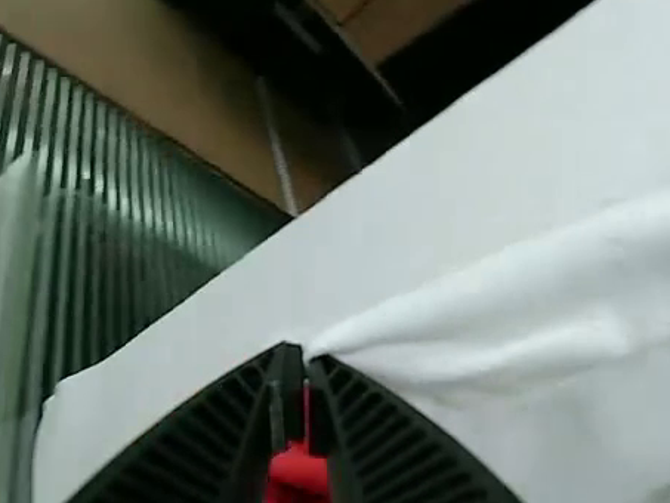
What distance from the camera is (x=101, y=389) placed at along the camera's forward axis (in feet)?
2.095

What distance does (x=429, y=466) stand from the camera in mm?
96

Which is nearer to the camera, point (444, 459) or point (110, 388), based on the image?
point (444, 459)

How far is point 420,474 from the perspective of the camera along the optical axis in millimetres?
94

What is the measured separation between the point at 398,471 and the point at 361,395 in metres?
0.021

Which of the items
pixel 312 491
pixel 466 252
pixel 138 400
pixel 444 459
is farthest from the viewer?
pixel 138 400

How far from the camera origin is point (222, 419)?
0.107 m

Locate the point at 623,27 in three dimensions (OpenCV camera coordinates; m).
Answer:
(0.195, -0.151, 0.457)

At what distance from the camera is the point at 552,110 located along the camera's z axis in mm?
461

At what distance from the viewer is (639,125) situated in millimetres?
413

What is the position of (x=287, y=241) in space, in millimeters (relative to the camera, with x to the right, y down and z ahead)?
(-40, -8, 570)

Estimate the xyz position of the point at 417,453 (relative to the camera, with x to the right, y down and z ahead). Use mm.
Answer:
(12, 30, 98)

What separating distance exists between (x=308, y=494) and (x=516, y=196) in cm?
23.2

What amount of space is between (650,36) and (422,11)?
0.961m

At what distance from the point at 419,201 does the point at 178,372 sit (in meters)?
0.257

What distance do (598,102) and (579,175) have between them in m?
0.056

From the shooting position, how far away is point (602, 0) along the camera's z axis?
48.0 cm

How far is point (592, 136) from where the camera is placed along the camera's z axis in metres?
0.430

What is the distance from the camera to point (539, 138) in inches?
17.93

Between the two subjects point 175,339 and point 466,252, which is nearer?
point 466,252

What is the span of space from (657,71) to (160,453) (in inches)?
16.63

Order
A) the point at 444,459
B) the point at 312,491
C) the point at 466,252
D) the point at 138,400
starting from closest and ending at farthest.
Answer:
the point at 444,459 < the point at 312,491 < the point at 466,252 < the point at 138,400
